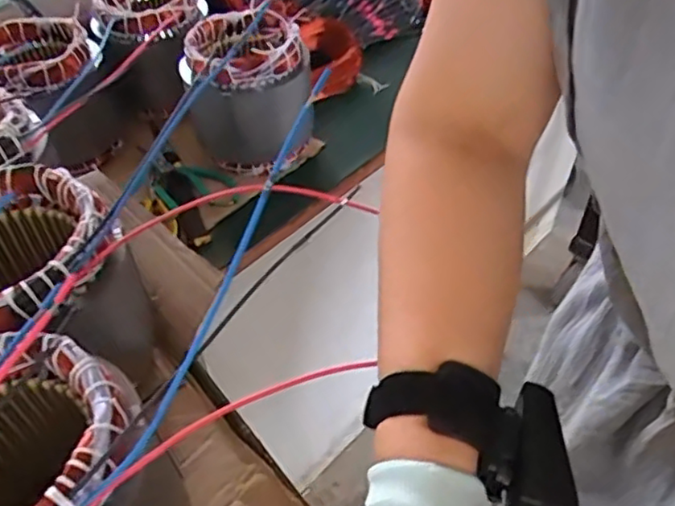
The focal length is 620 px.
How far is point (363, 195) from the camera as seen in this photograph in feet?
2.76

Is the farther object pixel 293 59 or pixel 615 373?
pixel 293 59

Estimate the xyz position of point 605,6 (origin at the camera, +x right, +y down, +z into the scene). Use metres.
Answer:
(0.095, -0.088, 0.223)

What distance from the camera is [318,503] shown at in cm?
125.6

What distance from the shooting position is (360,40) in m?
1.01

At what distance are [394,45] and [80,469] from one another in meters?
0.87

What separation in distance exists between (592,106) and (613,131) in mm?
14

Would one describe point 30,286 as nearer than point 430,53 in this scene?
No

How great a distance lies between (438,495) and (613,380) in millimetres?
192

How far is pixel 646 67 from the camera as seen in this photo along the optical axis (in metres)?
0.22

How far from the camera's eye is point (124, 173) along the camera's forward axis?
881 mm

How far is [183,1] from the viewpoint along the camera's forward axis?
821mm

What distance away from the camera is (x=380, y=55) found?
1.00 metres

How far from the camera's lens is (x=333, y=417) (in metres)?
1.23

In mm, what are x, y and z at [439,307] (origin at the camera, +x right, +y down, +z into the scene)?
(53, 28, 327)

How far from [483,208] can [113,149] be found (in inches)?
25.61

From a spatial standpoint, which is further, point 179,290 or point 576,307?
point 179,290

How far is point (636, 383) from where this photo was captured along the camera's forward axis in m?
0.38

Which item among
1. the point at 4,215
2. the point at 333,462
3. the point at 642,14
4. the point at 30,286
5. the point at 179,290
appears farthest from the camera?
the point at 333,462

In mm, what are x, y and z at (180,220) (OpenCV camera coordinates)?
(-184, -38, 729)

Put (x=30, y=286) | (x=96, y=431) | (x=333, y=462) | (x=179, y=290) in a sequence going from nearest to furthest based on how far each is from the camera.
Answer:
(x=96, y=431)
(x=30, y=286)
(x=179, y=290)
(x=333, y=462)

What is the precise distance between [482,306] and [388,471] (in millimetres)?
104

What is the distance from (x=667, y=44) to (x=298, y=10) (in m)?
0.90
